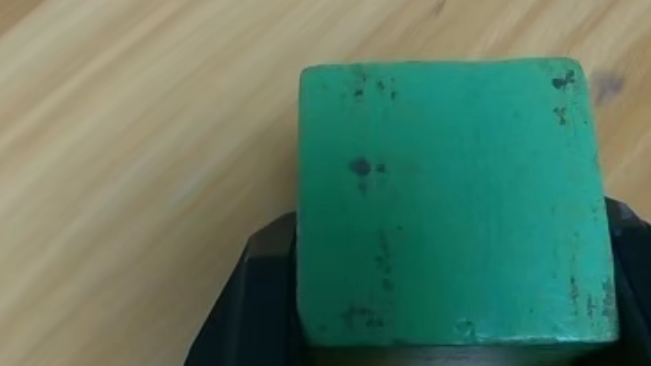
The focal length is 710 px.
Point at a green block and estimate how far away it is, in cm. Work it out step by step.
Location: (453, 204)
Opposite edges: (298, 220), (605, 211)
Apparent size = √((605 - 298)² + (220 - 211)²) = 307 px
Real size ≈ 4.3 cm
Distance from the camera = focal length × real size / apparent size = 710 × 4.3 / 307 = 9.9 cm
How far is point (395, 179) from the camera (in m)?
0.101
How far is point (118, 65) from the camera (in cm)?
16.8
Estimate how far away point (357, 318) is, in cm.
9.4
